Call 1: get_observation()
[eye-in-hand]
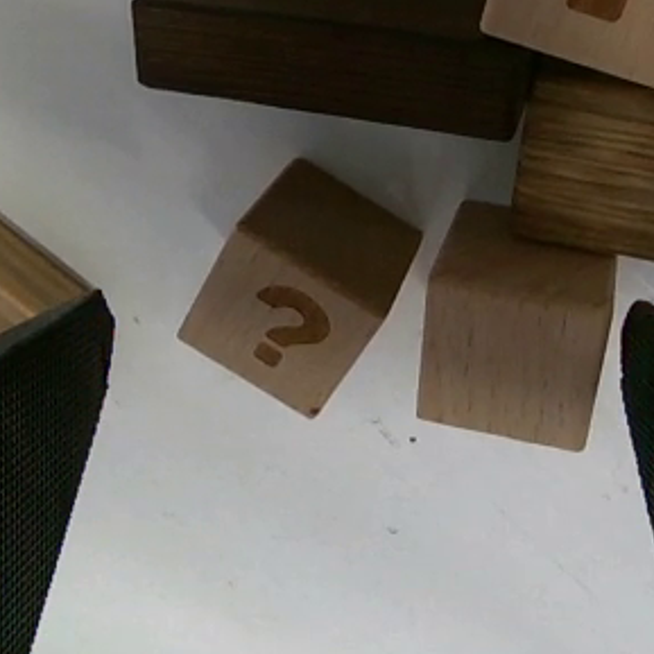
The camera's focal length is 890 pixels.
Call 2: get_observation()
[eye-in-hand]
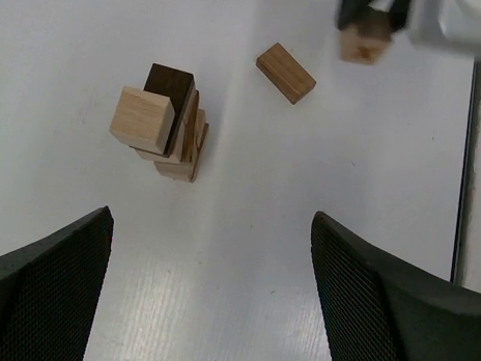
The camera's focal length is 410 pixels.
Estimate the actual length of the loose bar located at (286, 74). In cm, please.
6.3

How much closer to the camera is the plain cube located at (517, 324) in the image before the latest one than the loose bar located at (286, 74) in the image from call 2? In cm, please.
27.0

